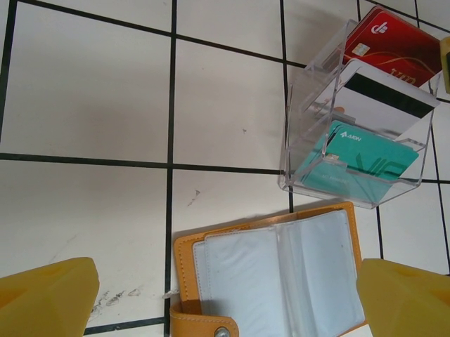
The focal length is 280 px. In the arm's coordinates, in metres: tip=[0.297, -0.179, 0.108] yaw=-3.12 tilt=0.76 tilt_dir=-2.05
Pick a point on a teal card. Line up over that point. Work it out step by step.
Teal card: at (358, 161)
Where the gripper would land: (164, 247)
Error right in the image ~ 0.142 m
Error up in the image ~ 0.063 m
Image right, in the arm's axes = (cos(yaw), sin(yaw)) = (cos(-3.12), sin(-3.12)) = (-1.000, -0.022)
Image up, in the arm's axes = (-sin(yaw), cos(yaw)) = (0.022, -1.000)
Move = error right * image right + error up * image up = 0.142 * (-1.000, -0.022) + 0.063 * (0.022, -1.000) = (-0.141, -0.066) m
Target = tip + move = (0.297, -0.179) + (-0.141, -0.066) = (0.156, -0.245) m
Length of the move = sqrt((-0.141)**2 + (-0.066)**2) = 0.156 m
Already lined up (within 0.02 m)? 0.156 >= 0.02, so no
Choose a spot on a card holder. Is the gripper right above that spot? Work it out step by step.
Card holder: at (281, 270)
Where the gripper would land: (164, 247)
Error right in the image ~ 0.085 m
Error up in the image ~ -0.019 m
Image right, in the arm's axes = (cos(yaw), sin(yaw)) = (cos(-3.12), sin(-3.12)) = (-1.000, -0.022)
Image up, in the arm's axes = (-sin(yaw), cos(yaw)) = (0.022, -1.000)
Move = error right * image right + error up * image up = 0.085 * (-1.000, -0.022) + (-0.019) * (0.022, -1.000) = (-0.085, 0.017) m
Target = tip + move = (0.297, -0.179) + (-0.085, 0.017) = (0.212, -0.162) m
Length of the move = sqrt((-0.085)**2 + 0.017**2) = 0.087 m
Lined up (within 0.02 m)? 0.087 >= 0.02, so no
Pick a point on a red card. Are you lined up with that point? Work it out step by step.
Red card: at (401, 49)
Where the gripper would land: (164, 247)
Error right in the image ~ 0.155 m
Error up in the image ~ 0.144 m
Image right, in the arm's axes = (cos(yaw), sin(yaw)) = (cos(-3.12), sin(-3.12)) = (-1.000, -0.022)
Image up, in the arm's axes = (-sin(yaw), cos(yaw)) = (0.022, -1.000)
Move = error right * image right + error up * image up = 0.155 * (-1.000, -0.022) + 0.144 * (0.022, -1.000) = (-0.152, -0.147) m
Target = tip + move = (0.297, -0.179) + (-0.152, -0.147) = (0.145, -0.326) m
Length of the move = sqrt((-0.152)**2 + (-0.147)**2) = 0.211 m
Lined up (within 0.02 m)? 0.211 >= 0.02, so no
